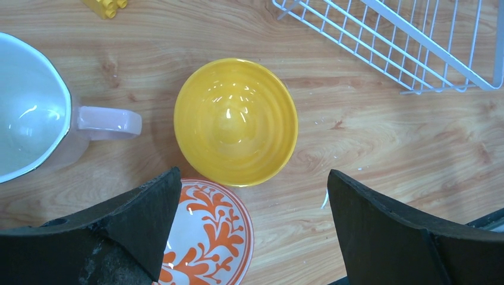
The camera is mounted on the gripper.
* **hand lateral shift for the red-and-white bowl @ (208, 237):** 48 millimeters left
* **the pinkish cup/the plain yellow bowl @ (236, 120) closer to jaws:** the plain yellow bowl
* **the red-and-white bowl @ (208, 237) distance along gripper axis:** 9 millimeters
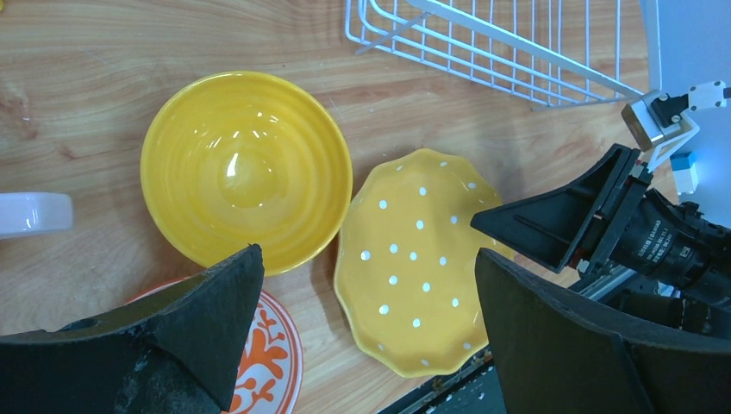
* **hand lateral shift for the yellow bowl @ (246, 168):** 84 millimeters left
* **the yellow bowl distance along gripper axis:** 99 millimeters
